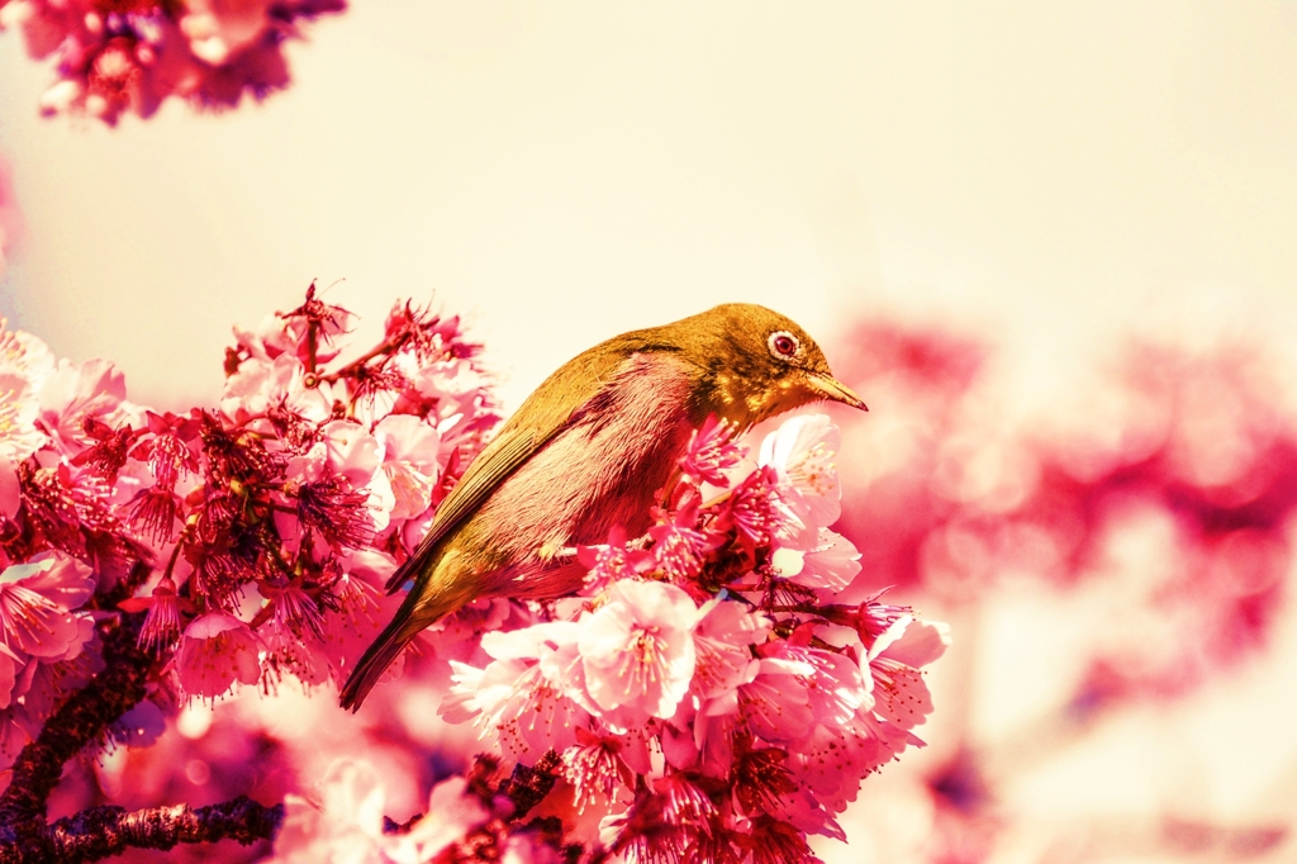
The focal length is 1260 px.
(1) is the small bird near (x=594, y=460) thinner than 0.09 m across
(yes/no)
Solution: yes
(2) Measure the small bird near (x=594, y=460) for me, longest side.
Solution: Judging from the image, the small bird near (x=594, y=460) is about 0.12 m long.
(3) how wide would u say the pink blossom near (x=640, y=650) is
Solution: In reality, the pink blossom near (x=640, y=650) is 0.02 m wide.
